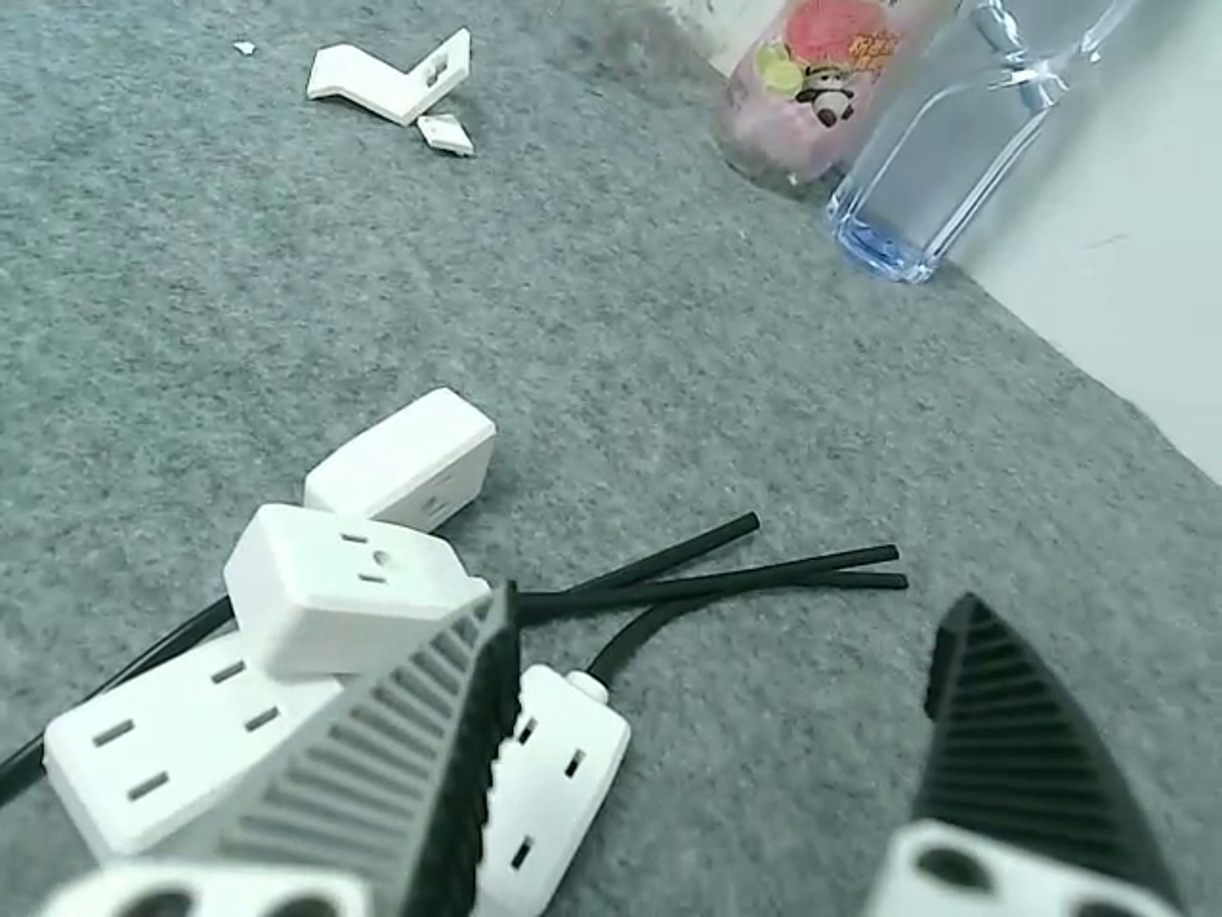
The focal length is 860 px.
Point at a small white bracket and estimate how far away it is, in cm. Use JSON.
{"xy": [392, 79], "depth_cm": 28.4}
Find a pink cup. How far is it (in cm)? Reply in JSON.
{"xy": [812, 58], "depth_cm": 31.5}
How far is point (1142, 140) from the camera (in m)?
0.31
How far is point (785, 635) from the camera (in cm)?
21.7
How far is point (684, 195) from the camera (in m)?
0.32
